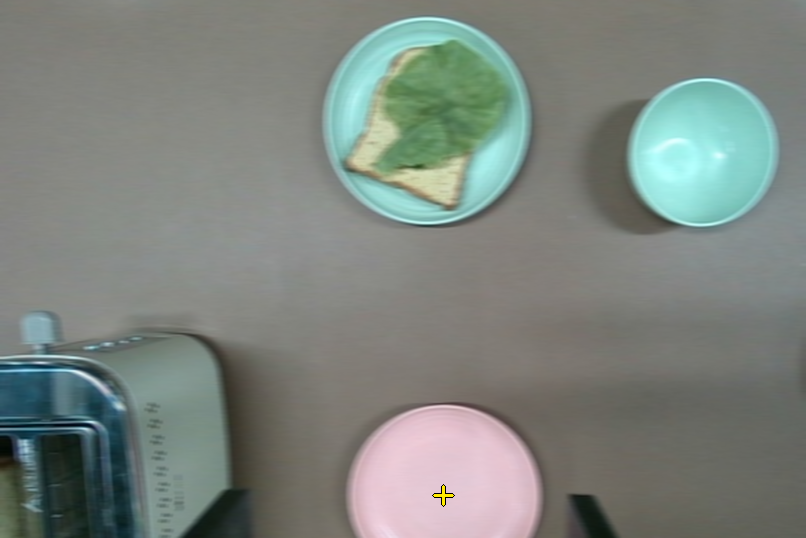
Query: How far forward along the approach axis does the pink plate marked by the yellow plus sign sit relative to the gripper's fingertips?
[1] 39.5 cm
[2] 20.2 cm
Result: 1
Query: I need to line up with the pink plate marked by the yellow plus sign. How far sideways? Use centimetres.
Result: Right 0.9 cm.
